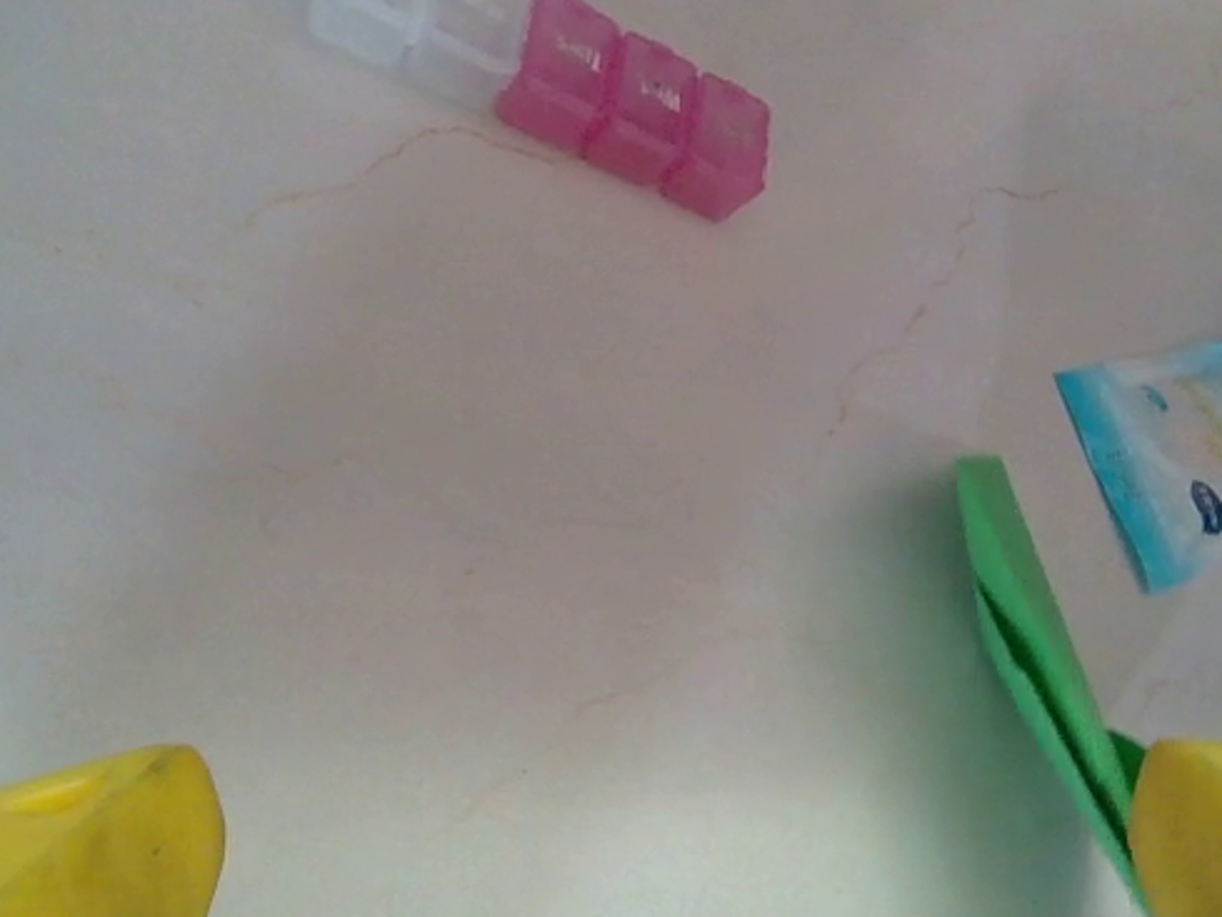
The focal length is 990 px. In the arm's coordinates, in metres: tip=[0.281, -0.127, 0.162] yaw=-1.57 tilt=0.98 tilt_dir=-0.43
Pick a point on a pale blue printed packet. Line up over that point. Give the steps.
Pale blue printed packet: at (1210, 441)
Spot straight below the gripper: (311, 830)
Error right in the picture ≈ 0.349 m
Error up in the picture ≈ 0.154 m
Picture right, in the arm's axes = (cos(yaw), sin(yaw)) = (cos(-1.57), sin(-1.57)) = (0.001, -1.000)
Picture up, in the arm's axes = (-sin(yaw), cos(yaw)) = (1.000, 0.001)
Move = error right · picture right + error up · picture up = 0.349 · (0.001, -1.000) + 0.154 · (1.000, 0.001) = (0.154, -0.349) m
Target = tip + move = (0.281, -0.127) + (0.154, -0.349) = (0.435, -0.476) m
Length of the move = √(0.154² + (-0.349)²) = 0.381 m
Lined up to begin with (within 0.02 m)? 0.381 ≥ 0.02, so no
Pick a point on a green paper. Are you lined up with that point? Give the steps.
Green paper: at (1020, 623)
Spot straight below the gripper: (311, 830)
Error right in the picture ≈ 0.194 m
Error up in the picture ≈ 0.058 m
Picture right, in the arm's axes = (cos(yaw), sin(yaw)) = (cos(-1.57), sin(-1.57)) = (0.001, -1.000)
Picture up, in the arm's axes = (-sin(yaw), cos(yaw)) = (1.000, 0.001)
Move = error right · picture right + error up · picture up = 0.194 · (0.001, -1.000) + 0.058 · (1.000, 0.001) = (0.058, -0.194) m
Target = tip + move = (0.281, -0.127) + (0.058, -0.194) = (0.339, -0.321) m
Length of the move = √(0.058² + (-0.194)²) = 0.202 m
Lined up (within 0.02 m)? 0.202 ≥ 0.02, so no
